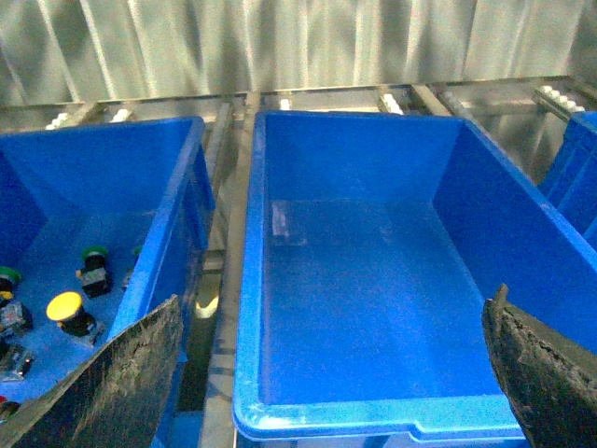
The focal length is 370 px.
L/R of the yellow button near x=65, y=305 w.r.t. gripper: Left.
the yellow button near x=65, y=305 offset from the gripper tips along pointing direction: 25.1 cm.
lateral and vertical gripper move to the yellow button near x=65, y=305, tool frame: 28.1 cm to the left and 22.4 cm down.
